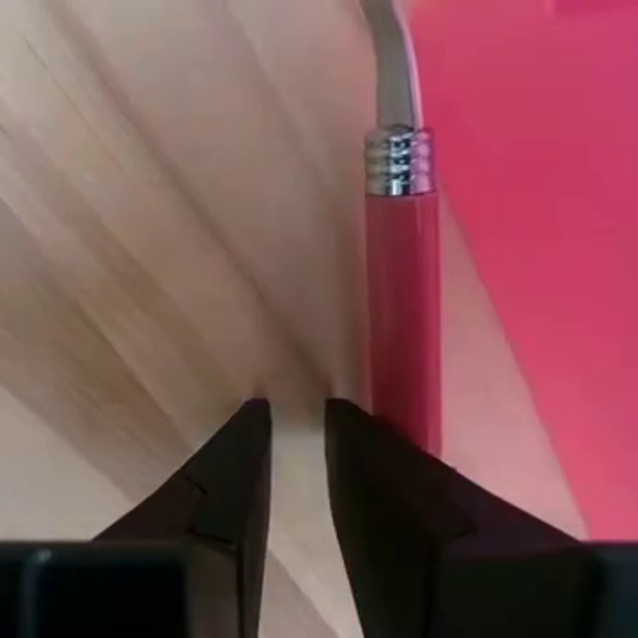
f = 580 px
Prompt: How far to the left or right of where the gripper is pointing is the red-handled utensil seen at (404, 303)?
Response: 16 millimeters right

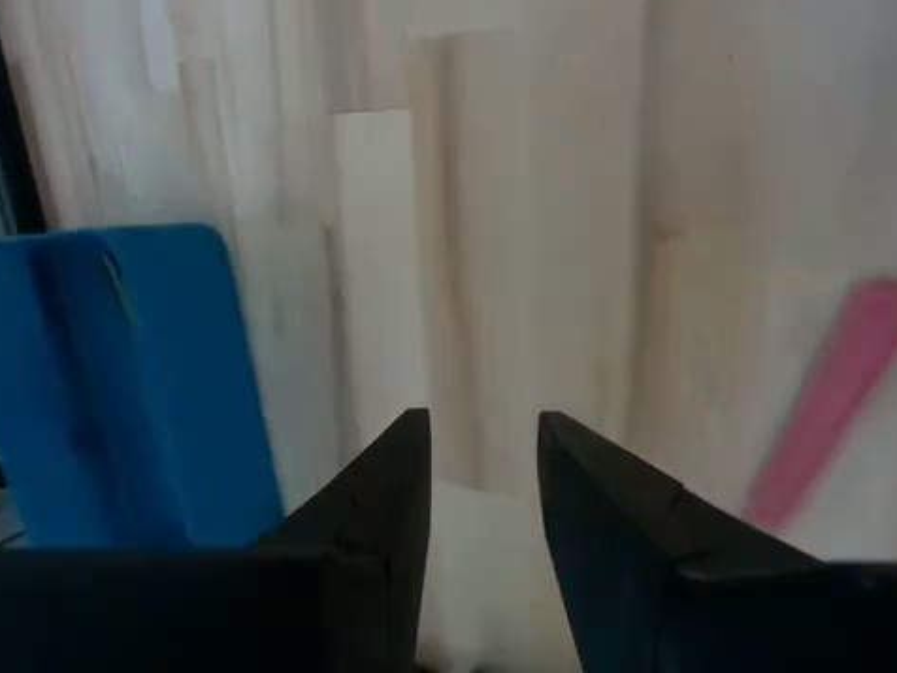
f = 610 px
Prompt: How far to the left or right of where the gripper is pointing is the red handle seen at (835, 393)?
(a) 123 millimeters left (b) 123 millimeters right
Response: b

